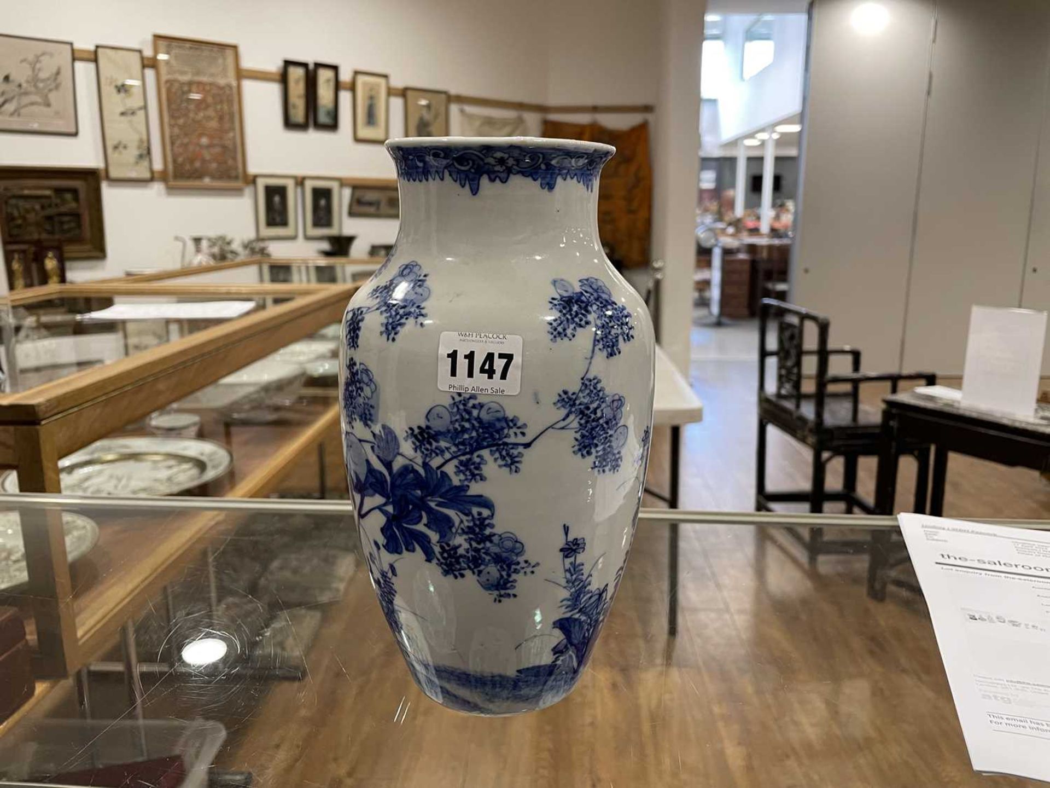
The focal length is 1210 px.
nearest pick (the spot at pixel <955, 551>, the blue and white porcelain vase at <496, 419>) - The blue and white porcelain vase at <496, 419>
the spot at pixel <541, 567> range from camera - 53.2 centimetres
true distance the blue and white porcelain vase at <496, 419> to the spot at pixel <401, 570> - 8.5 centimetres
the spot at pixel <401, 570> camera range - 54.2 centimetres
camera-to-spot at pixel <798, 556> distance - 66.2 centimetres
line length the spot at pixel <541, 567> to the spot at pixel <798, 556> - 19.3 centimetres
